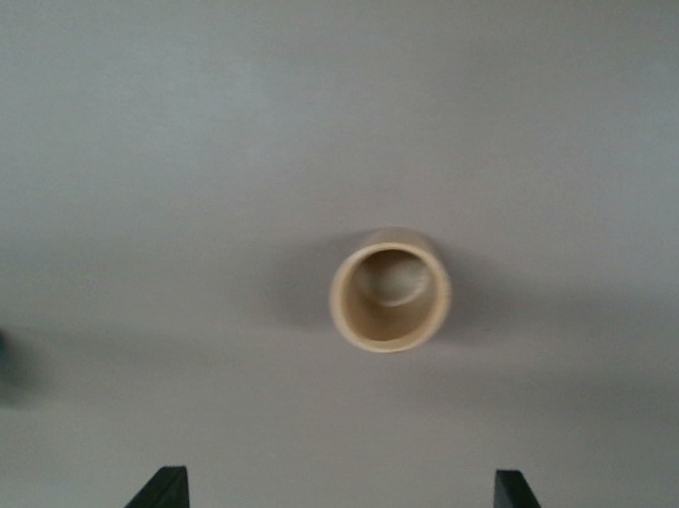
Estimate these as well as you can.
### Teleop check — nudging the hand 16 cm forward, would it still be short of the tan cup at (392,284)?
yes

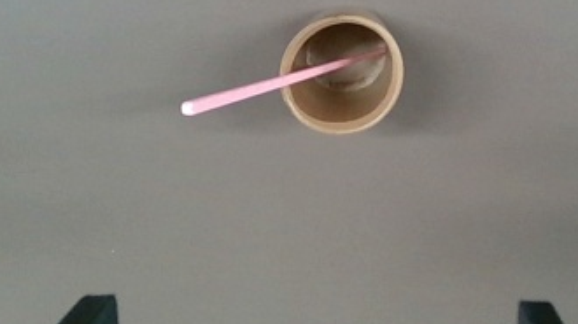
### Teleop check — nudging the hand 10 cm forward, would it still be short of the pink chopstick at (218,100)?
yes

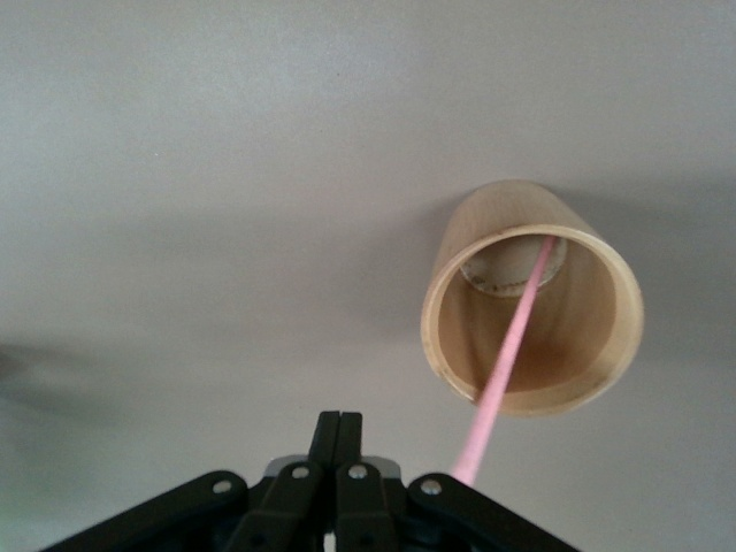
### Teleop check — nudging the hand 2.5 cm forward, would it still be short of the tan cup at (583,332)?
yes

